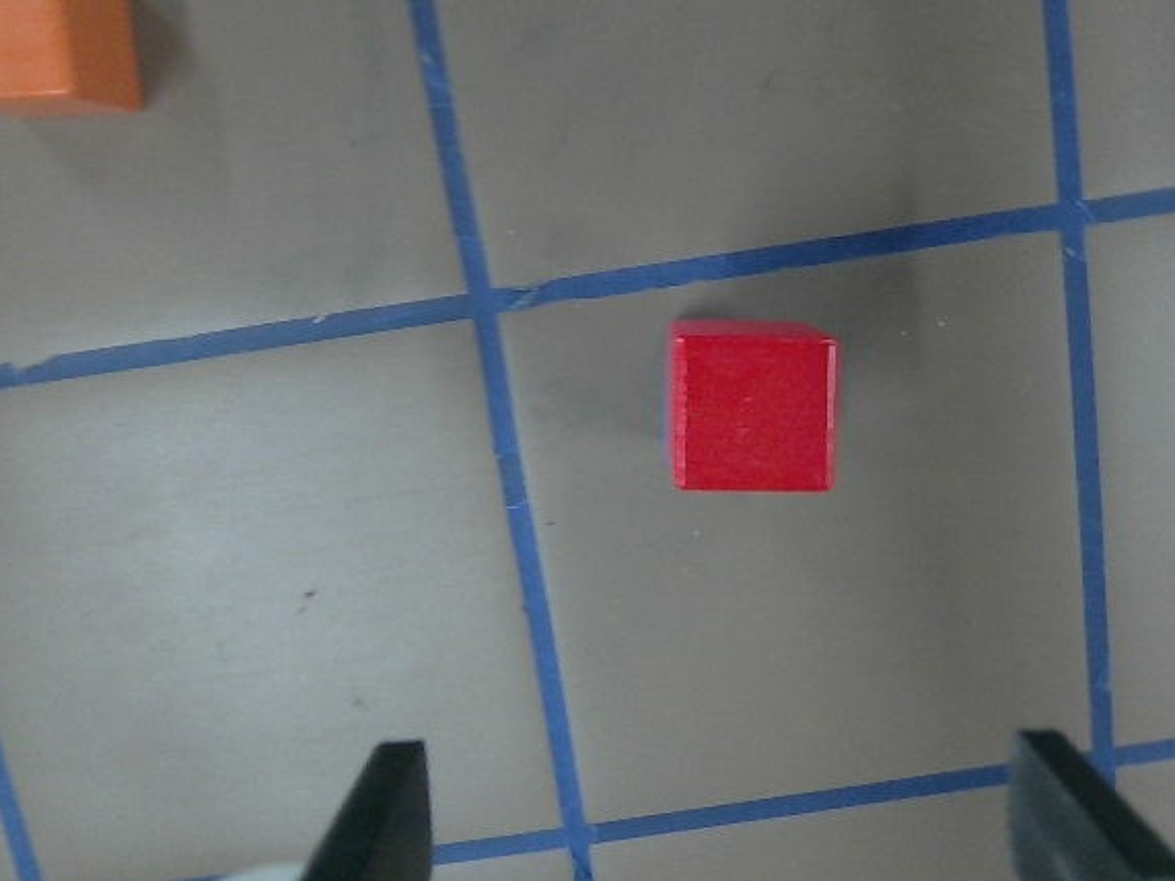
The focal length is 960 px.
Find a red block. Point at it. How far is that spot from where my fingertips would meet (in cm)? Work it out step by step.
Where the fingertips would meet: at (712, 756), depth ≈ 16.0 cm
Red block: at (754, 385), depth ≈ 33.6 cm
Forward = object depth - fingertip depth = 33.6 - 16.0 = 17.6 cm
Right of the fingertips ≈ 2.7 cm
Down from the fingertips ≈ -6.7 cm
Total distance = √(forward² + right² + down²) = √(17.6² + 2.7² + (-6.7)²) = 19.0 cm
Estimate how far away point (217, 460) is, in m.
0.423
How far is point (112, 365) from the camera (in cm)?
41.5
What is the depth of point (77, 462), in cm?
42.2
